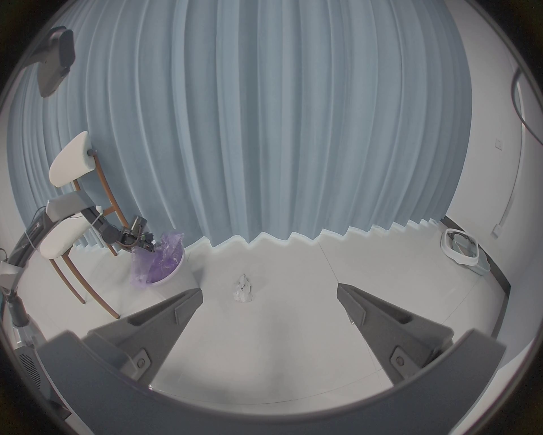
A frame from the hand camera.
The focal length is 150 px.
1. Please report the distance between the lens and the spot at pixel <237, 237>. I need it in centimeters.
88.0 centimeters
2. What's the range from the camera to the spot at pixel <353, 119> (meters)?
0.511 meters
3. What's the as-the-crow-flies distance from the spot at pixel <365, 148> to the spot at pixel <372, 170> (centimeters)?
13.6 centimeters
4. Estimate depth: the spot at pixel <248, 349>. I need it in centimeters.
39.6 centimeters
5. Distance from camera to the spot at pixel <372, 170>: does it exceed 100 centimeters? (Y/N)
N
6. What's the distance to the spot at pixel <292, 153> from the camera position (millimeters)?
581 millimeters
